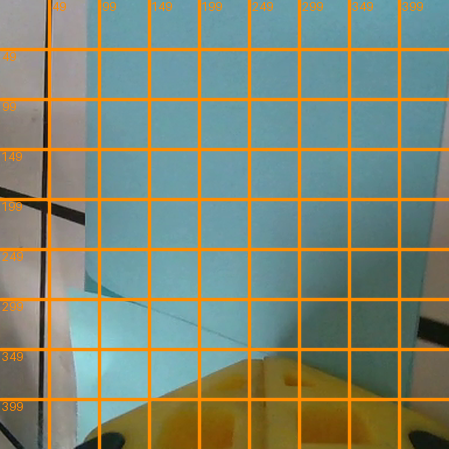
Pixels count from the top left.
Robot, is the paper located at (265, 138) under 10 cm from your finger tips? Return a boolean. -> true
